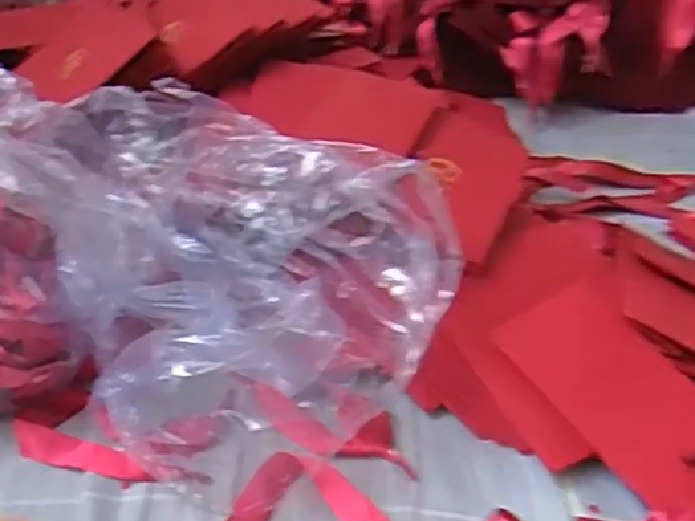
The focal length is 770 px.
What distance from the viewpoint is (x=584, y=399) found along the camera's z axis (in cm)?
44.9

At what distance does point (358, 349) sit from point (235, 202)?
0.128m

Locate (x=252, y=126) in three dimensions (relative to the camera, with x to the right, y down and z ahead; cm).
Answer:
(-6.6, -8.7, 51.8)

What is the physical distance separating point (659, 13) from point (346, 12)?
28.8 centimetres

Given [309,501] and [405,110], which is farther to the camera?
[405,110]

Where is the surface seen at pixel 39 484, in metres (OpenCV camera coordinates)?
(-0.171, 0.125, 0.398)

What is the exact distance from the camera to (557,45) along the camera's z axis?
826 millimetres

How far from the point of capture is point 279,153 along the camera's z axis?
0.477 meters

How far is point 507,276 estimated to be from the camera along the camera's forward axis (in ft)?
1.622

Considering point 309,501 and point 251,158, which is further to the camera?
point 251,158

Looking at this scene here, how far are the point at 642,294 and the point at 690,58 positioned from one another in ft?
1.528

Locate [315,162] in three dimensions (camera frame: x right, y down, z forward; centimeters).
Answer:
(-2.3, -5.7, 46.8)

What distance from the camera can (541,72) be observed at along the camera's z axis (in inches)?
32.81

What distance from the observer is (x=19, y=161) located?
1.306 feet

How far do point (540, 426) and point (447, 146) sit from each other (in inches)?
7.86

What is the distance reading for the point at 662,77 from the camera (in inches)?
34.57

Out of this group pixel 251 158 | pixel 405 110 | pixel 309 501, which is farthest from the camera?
pixel 405 110

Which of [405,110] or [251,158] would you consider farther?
[405,110]

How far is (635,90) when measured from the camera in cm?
89.1

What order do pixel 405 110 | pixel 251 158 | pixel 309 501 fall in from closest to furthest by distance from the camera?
1. pixel 309 501
2. pixel 251 158
3. pixel 405 110

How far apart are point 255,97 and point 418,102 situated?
15.3 centimetres

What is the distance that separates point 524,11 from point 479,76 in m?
0.105

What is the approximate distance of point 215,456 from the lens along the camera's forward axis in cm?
42.5
